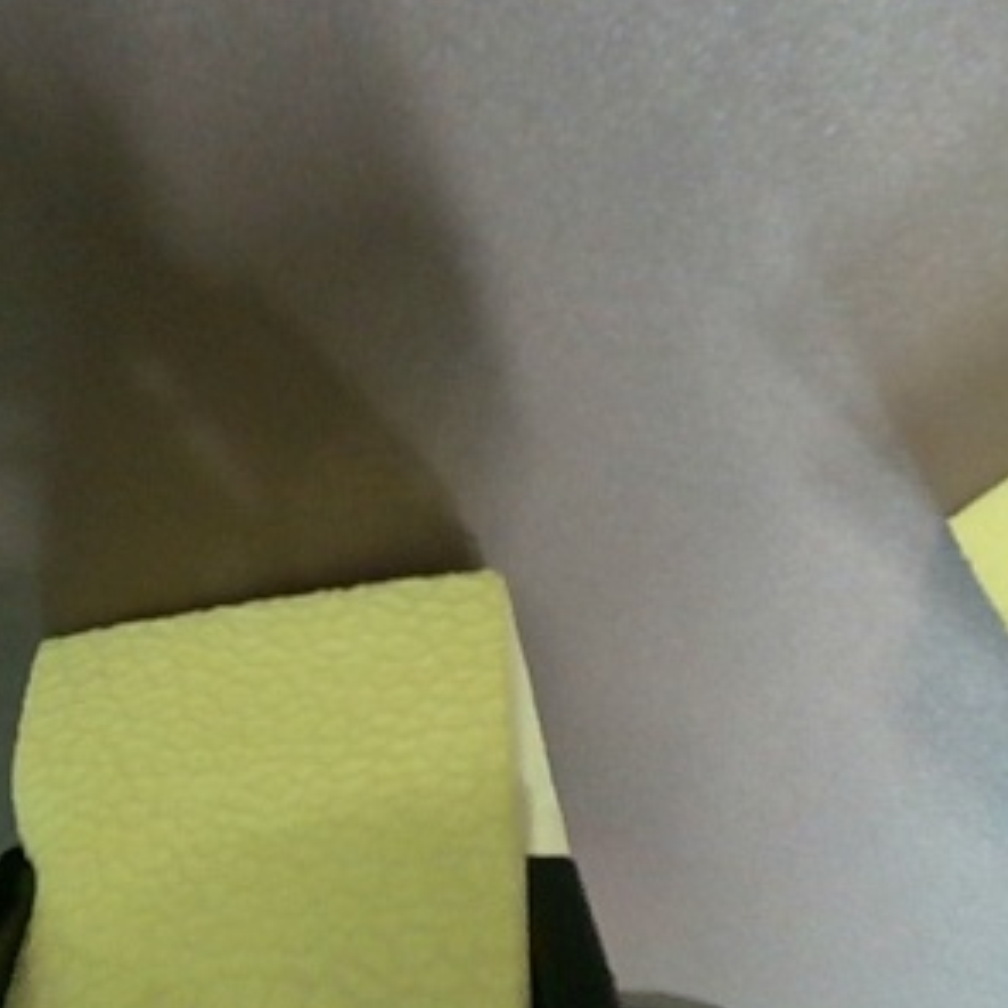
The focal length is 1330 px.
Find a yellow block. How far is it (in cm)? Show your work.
Pixel: (285, 801)
Opposite edges: (35, 919), (521, 919)
Size in pixels = 521 - 35 = 486 px
True size ≈ 4.8 cm
Depth = focal length · true size / size in pixels = 1330 · 4.8 / 486 = 13.1 cm
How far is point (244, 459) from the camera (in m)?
0.152
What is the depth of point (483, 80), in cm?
12.6
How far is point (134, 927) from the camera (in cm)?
12.8
